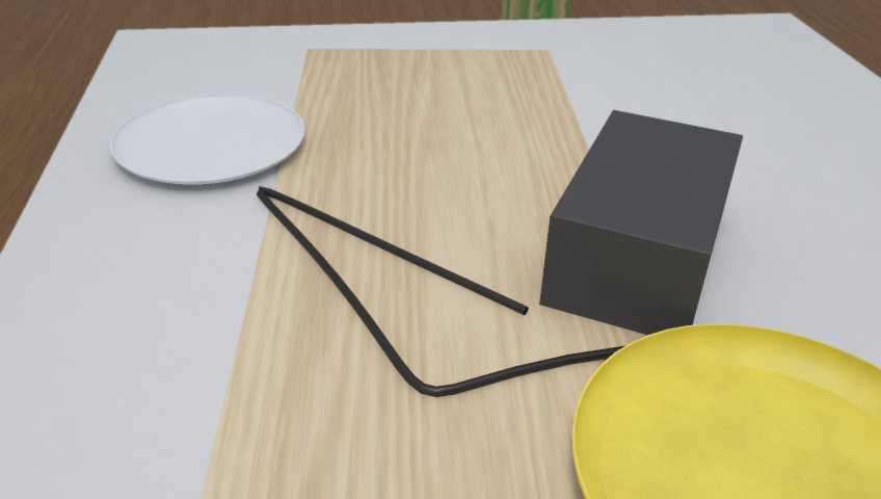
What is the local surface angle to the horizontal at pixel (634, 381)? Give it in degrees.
32
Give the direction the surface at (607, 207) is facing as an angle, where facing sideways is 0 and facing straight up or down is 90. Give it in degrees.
90
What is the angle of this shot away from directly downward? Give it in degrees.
55
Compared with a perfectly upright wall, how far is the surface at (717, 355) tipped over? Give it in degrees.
56
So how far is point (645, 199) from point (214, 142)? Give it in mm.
325
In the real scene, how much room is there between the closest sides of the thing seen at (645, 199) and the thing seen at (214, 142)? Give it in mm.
208
